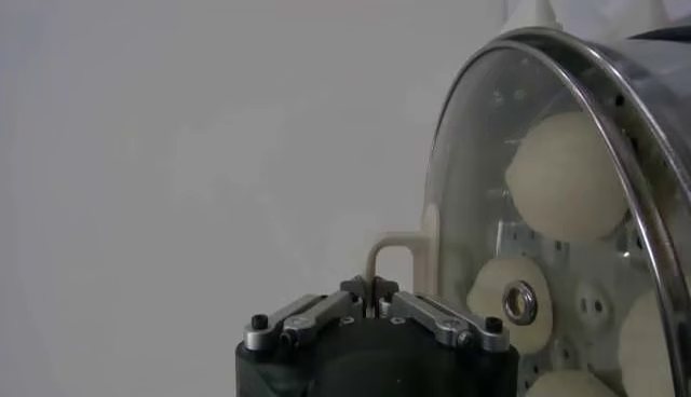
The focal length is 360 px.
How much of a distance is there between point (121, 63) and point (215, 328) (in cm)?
45.8

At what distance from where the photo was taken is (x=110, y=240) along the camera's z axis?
0.552 m

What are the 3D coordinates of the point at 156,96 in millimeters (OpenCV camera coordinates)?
(-314, -170, 579)

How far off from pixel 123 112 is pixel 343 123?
0.359 metres

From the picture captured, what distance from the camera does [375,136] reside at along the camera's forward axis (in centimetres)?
59.7

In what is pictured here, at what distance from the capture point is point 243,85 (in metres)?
0.594

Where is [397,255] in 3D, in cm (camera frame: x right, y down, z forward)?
(8.5, 9.3, 60.2)

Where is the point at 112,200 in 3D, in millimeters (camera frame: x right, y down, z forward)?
(-372, 0, 558)

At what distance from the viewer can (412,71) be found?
0.615 meters

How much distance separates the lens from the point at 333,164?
1.925 ft

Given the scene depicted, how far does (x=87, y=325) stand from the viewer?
0.541 meters

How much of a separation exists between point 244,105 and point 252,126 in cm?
4.0

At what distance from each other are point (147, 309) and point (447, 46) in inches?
26.01

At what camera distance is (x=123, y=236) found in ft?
1.819

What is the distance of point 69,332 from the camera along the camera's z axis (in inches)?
21.19

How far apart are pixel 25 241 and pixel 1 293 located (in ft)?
0.277

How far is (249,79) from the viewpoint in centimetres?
59.6

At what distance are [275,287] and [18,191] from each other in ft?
1.417
